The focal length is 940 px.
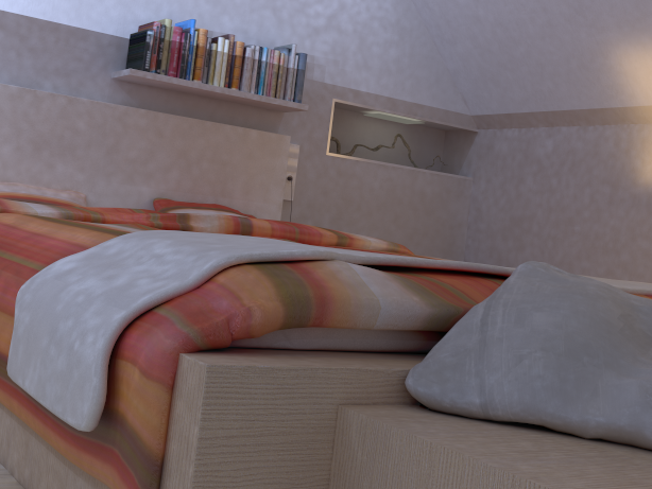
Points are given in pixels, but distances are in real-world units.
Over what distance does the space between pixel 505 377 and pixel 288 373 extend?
1.02 feet

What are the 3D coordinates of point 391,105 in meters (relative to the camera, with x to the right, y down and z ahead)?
(0.36, -0.76, 5.10)

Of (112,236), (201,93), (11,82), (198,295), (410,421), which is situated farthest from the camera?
(201,93)

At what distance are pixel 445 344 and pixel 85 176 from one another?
296 centimetres

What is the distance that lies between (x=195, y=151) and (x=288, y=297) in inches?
121

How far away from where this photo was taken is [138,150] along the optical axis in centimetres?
423

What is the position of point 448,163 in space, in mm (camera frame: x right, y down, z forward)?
(739, -487, 5646)

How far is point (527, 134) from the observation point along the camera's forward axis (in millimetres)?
5114

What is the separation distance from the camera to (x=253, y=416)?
1.27m

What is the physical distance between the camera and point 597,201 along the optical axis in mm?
4670

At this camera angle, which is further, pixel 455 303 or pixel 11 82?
pixel 11 82

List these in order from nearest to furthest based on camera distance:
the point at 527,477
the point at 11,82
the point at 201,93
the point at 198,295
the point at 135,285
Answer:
the point at 527,477 < the point at 198,295 < the point at 135,285 < the point at 11,82 < the point at 201,93

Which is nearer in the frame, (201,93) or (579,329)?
(579,329)

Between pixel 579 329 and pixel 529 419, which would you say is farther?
pixel 579 329

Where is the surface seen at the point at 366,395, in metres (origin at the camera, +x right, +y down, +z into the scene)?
(0.06, 0.22, 1.37)

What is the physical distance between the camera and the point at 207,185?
14.5 feet

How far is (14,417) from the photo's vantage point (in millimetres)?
1904

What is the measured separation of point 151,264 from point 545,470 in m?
0.77

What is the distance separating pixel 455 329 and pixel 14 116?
294cm

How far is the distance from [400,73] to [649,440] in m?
4.04

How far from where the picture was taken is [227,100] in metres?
4.51

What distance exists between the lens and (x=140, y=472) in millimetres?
1296

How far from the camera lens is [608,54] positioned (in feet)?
14.2
